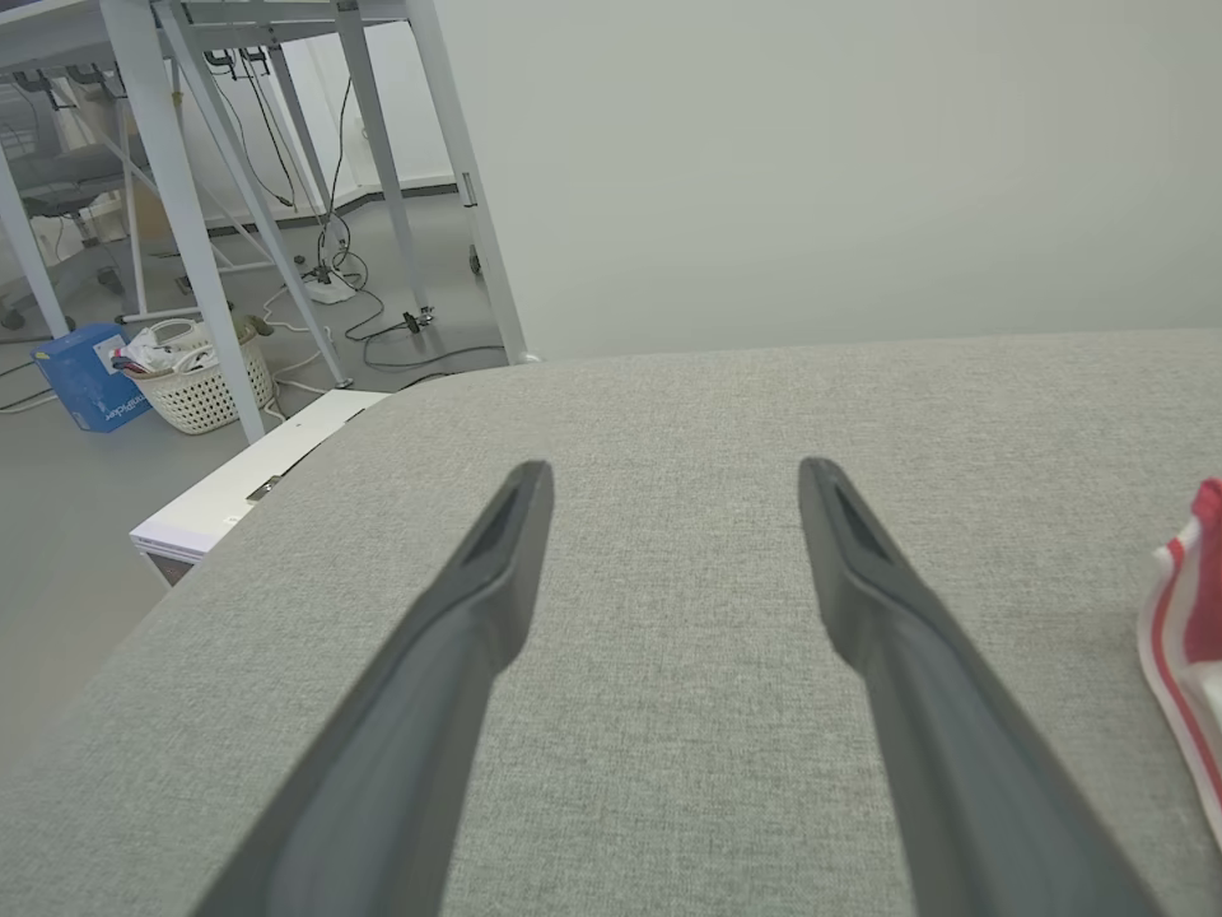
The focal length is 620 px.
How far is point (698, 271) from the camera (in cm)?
65.5
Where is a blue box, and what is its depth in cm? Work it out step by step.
Pixel: (98, 392)
Edge pixels: (72, 332), (116, 427)
Apparent span = √((116 − 72)² + (427 − 332)²) = 105 px
Actual span ≈ 21.9 cm
Distance from the camera = focal length × actual span ÷ apparent span = 620 × 21.9 ÷ 105 = 129.3 cm
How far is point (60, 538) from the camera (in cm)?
106.8
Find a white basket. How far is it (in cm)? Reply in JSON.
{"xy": [189, 396], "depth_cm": 121.5}
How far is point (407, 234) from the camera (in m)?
1.541
